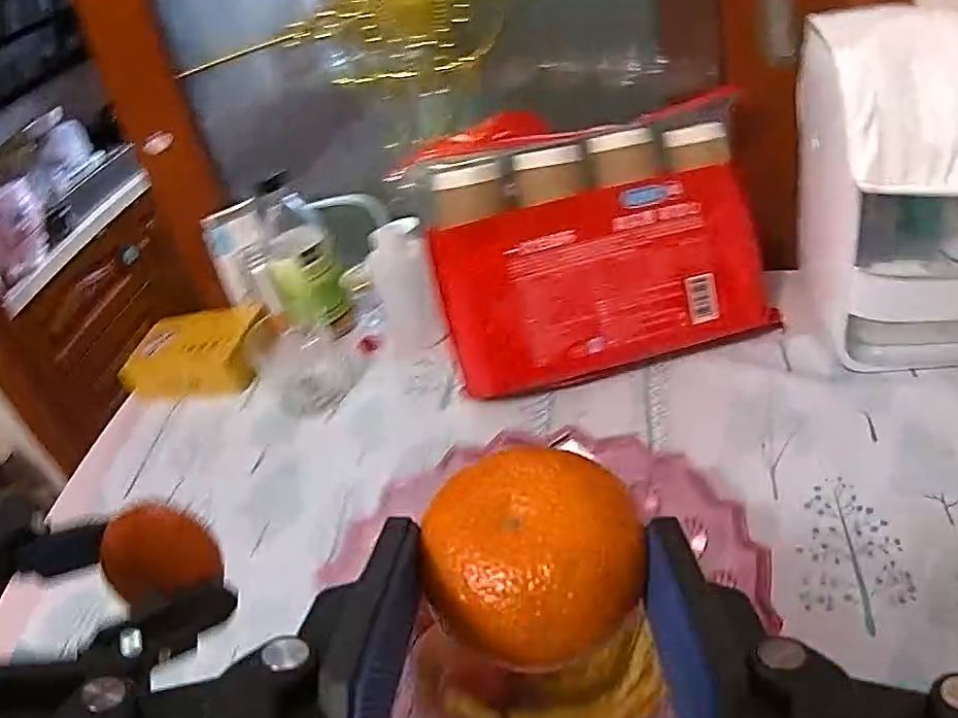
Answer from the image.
<question>Width of the large orange located at x=531, y=535 greater than 1 inch?
A) No B) Yes</question>
<answer>B</answer>
<question>How far off is the large orange located at x=531, y=535 from whoever took this picture?
A) 4 inches B) 8 inches</question>
<answer>A</answer>
<question>Depth of the yellow tissue pack located at x=210, y=349 from the viewer?
A) 25 inches B) 13 inches</question>
<answer>A</answer>
